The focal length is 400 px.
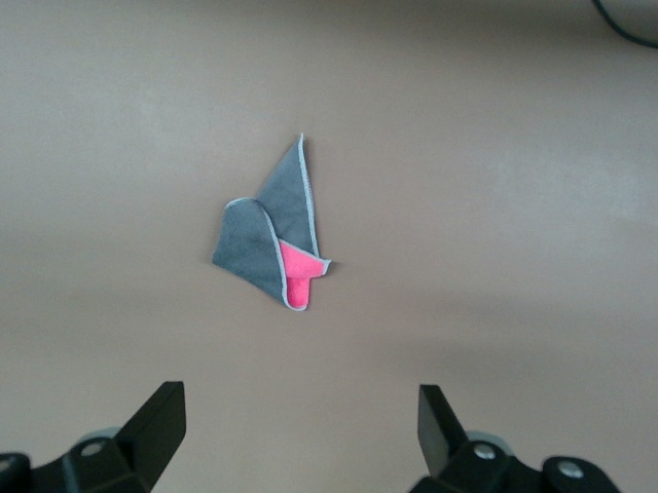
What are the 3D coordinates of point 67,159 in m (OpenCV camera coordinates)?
(-0.365, -0.122, 0.544)

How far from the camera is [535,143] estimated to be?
539mm

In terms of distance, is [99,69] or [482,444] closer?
[482,444]

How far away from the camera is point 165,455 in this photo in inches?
5.15

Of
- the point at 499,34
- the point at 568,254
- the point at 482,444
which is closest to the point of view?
the point at 482,444

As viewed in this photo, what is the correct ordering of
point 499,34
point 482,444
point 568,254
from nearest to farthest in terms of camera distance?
point 482,444 < point 499,34 < point 568,254

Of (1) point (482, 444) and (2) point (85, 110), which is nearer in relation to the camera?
(1) point (482, 444)

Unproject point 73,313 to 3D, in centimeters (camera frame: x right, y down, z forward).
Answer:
(-37.5, 9.5, 57.2)

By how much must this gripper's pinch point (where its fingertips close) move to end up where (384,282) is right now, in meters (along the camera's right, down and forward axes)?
(0.085, -0.010, 0.401)

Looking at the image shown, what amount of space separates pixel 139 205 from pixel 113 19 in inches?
9.72

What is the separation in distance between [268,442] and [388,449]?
0.591ft

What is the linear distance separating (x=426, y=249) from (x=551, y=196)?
0.187 m

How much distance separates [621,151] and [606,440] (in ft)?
1.395

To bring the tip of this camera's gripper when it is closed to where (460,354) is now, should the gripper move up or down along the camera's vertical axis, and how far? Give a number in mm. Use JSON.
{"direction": "down", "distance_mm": 96}

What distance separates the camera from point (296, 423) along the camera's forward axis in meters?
0.593

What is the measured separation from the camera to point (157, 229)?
556 mm

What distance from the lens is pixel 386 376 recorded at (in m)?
0.582

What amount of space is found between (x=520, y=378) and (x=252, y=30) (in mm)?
617

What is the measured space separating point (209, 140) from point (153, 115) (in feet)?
0.268

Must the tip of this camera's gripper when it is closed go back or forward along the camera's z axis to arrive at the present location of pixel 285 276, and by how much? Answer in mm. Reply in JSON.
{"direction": "forward", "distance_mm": 381}

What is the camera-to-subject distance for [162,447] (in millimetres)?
131

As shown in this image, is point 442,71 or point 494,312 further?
point 494,312

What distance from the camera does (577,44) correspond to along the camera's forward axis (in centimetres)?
52.3

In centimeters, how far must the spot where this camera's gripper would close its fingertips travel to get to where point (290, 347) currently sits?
42.6

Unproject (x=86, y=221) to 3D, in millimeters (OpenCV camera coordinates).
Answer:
(-344, -38, 555)

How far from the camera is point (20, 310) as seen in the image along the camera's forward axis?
22.52 inches

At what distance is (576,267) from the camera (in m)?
0.560
